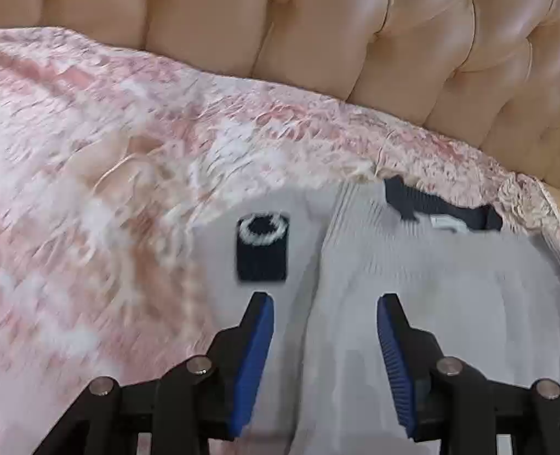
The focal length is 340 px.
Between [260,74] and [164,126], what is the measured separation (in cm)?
15.9

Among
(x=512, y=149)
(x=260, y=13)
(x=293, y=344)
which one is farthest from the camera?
(x=512, y=149)

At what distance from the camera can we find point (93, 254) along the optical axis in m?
0.157

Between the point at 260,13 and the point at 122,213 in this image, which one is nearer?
the point at 122,213

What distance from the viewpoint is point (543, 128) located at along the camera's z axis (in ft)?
1.487

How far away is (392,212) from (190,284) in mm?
139

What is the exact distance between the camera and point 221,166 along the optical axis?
0.787 feet

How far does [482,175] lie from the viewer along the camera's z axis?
1.242 ft

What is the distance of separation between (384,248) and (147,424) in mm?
166

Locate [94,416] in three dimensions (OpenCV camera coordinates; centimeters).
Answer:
(-4.4, 4.3, 6.0)

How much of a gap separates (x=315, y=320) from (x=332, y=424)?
0.050 m

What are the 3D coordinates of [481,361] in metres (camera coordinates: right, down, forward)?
(0.117, 0.081, 0.163)

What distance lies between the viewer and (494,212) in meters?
0.272

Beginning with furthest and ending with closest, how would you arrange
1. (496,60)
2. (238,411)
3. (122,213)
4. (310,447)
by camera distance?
(496,60)
(122,213)
(310,447)
(238,411)

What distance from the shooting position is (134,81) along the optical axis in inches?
9.56

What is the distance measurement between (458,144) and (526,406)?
1.504ft

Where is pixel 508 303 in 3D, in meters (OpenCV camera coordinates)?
(0.161, 0.056, 0.196)

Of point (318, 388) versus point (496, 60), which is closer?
point (318, 388)

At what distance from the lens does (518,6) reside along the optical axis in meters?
0.277

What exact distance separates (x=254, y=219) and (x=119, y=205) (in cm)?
8.1

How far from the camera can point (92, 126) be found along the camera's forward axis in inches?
7.71

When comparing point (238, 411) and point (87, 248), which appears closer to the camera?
point (238, 411)

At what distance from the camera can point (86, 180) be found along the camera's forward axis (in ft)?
0.576
